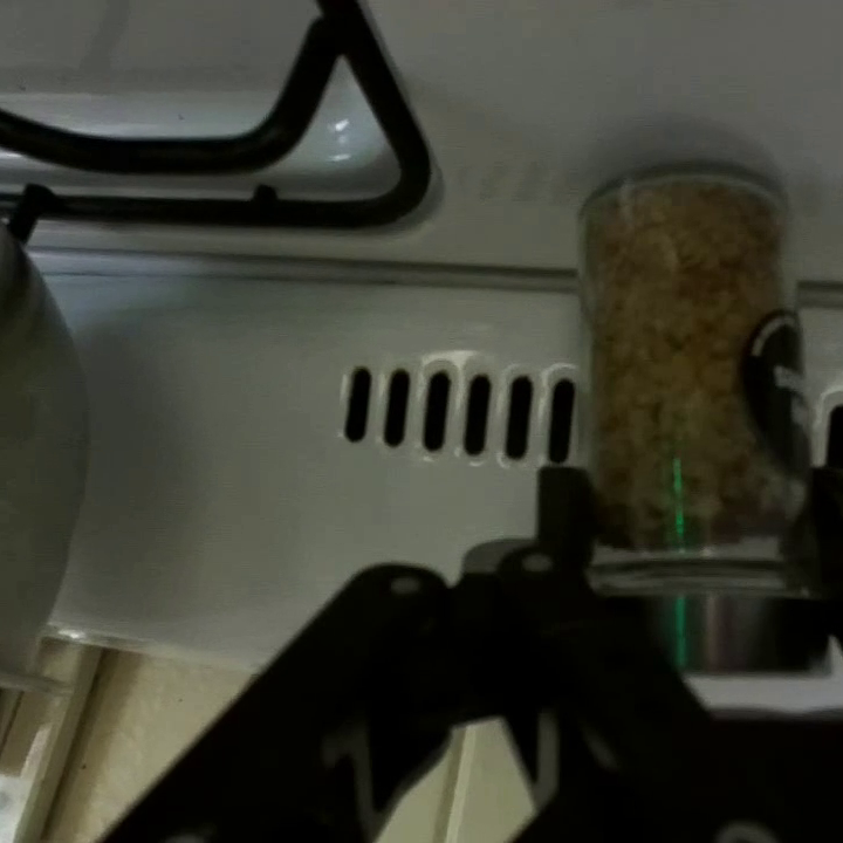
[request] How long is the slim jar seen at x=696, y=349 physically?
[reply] about 8.1 cm
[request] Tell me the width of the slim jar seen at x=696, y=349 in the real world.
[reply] about 3.9 cm
